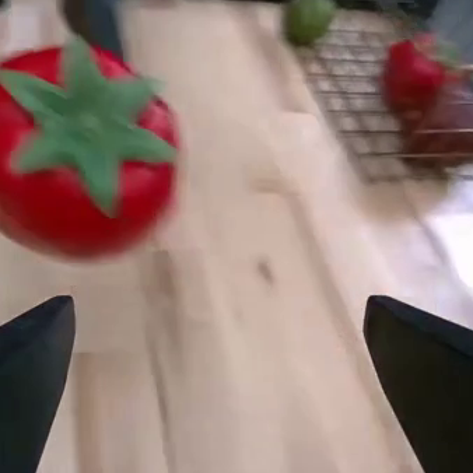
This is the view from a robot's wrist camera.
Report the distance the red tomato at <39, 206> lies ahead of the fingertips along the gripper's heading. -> 2.6 centimeters along the approach axis.
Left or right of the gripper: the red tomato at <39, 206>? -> Easy: left.
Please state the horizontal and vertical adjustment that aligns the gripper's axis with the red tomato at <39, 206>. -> It's 5.2 centimeters to the left and 2.1 centimeters up in the gripper's frame.
